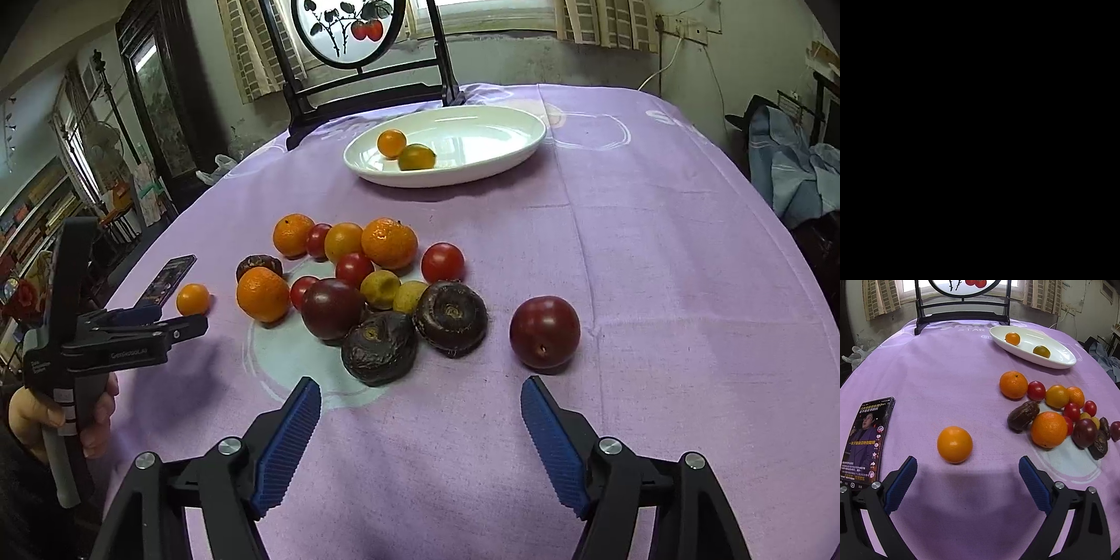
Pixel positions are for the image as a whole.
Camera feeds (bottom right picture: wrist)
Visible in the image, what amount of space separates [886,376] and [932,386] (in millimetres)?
117

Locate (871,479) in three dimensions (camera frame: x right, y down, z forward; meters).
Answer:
(-0.116, 0.065, 0.097)

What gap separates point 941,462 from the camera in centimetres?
13.2

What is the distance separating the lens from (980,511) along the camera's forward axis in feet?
0.345

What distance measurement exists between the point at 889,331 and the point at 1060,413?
138.1 centimetres

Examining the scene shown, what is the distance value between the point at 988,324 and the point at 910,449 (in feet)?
1.702

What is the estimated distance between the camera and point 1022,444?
0.495ft

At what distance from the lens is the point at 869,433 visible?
12.9 centimetres

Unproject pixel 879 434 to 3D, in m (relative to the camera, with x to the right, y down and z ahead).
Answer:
(-0.127, 0.018, 0.132)

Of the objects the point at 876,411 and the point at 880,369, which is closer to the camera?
the point at 876,411

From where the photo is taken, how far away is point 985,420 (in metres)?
0.167

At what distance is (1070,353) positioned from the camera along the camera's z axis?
29.0 centimetres

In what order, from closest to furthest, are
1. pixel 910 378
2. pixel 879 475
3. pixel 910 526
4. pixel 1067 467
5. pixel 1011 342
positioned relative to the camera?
pixel 910 526, pixel 879 475, pixel 1067 467, pixel 910 378, pixel 1011 342

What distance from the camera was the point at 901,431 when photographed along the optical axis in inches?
5.80

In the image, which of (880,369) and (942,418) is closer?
(942,418)

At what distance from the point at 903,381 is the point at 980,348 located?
18.9cm

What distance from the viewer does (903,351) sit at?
0.267m
